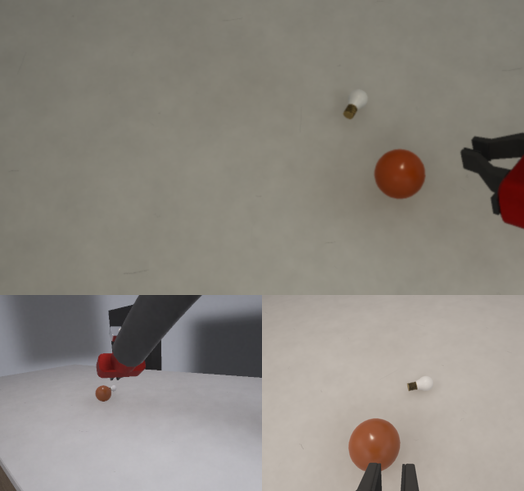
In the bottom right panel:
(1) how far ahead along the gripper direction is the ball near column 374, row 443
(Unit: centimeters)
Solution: approx. 5.4 cm
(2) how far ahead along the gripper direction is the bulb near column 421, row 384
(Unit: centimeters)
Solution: approx. 16.5 cm
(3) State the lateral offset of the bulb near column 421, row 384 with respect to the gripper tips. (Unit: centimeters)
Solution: 2.8 cm right
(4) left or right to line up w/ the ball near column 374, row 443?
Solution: left
